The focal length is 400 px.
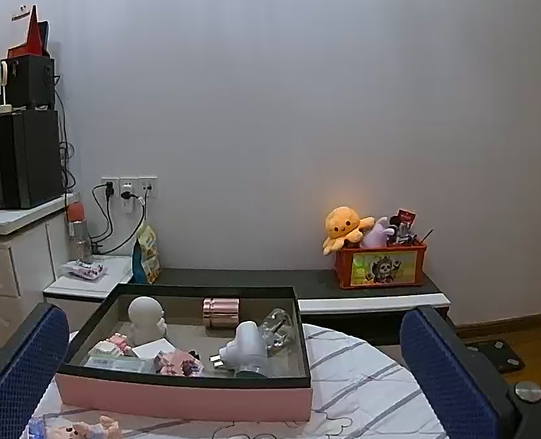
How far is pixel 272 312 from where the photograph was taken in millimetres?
519

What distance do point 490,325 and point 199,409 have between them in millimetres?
1754

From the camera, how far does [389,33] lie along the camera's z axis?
1388mm

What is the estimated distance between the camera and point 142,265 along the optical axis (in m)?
1.404

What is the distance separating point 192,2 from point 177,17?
0.280 ft

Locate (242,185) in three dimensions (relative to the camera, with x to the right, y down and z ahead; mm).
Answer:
(-107, -128, 1523)

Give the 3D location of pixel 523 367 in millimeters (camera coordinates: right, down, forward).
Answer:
(1103, 648, 1382)

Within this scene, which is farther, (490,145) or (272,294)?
(490,145)

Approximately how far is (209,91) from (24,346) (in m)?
1.465

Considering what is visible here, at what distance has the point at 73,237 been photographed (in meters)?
1.439

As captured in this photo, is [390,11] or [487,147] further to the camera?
[487,147]

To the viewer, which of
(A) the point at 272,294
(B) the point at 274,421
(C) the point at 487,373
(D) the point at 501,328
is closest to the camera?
(C) the point at 487,373

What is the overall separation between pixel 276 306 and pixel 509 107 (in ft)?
4.830

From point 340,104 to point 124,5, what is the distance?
0.953 metres

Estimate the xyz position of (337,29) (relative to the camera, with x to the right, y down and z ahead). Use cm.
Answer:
(27.1, -71.7, 138.7)

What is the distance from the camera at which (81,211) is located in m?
1.438

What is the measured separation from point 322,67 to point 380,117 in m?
0.294

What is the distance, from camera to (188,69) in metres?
1.420

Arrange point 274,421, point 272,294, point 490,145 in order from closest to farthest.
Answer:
point 274,421, point 272,294, point 490,145

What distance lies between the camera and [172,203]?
154.0 centimetres

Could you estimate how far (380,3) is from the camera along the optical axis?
1360 millimetres

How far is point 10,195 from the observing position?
47.33 inches

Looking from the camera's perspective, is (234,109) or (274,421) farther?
(234,109)
